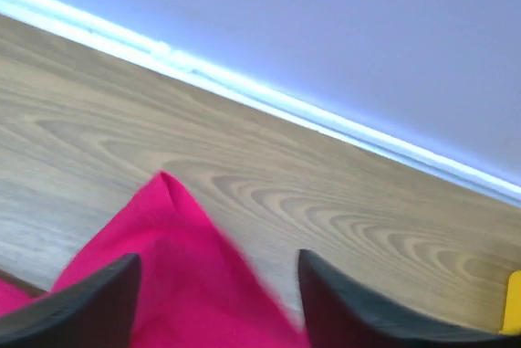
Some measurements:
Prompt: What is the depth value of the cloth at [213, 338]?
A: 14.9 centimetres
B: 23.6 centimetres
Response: B

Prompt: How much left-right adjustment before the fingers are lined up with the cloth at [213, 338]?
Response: Left by 0.6 centimetres

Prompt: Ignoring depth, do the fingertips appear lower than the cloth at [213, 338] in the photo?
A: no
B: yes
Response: A

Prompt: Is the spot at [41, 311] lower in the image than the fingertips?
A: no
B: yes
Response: B

